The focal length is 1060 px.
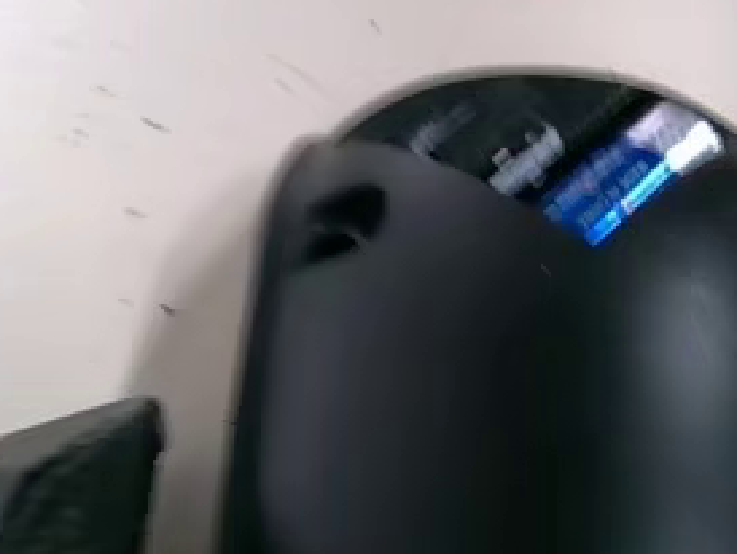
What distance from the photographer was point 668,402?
0.283 ft

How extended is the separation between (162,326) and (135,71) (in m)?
0.04

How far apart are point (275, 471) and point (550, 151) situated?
0.140 ft

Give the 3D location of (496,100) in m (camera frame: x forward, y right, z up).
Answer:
(0.111, 0.013, 0.018)

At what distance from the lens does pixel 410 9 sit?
155 mm

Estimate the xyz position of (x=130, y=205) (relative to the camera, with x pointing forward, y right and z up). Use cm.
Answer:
(13.4, -3.0, 0.9)

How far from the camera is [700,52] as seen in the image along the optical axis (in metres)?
0.15

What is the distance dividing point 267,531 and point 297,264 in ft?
0.10

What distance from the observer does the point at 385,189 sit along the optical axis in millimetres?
104

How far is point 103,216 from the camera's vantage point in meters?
0.13

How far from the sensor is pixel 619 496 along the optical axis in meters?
0.08

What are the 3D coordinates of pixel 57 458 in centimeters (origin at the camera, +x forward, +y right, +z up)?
(8.1, -2.3, -1.4)

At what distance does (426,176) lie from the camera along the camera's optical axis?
0.340ft

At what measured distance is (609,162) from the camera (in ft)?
0.34

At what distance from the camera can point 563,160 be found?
10.4 cm
